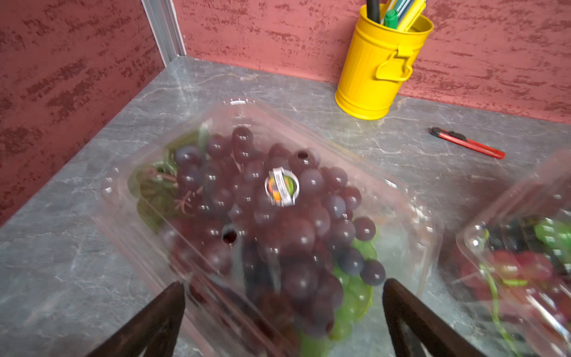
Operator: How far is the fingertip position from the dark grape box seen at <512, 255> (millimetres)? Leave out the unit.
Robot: 178
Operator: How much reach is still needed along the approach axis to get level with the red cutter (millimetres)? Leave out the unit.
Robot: 227
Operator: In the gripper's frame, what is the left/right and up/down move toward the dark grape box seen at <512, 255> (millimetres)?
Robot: 170 right and 28 down
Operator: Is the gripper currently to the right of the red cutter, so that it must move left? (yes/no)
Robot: no
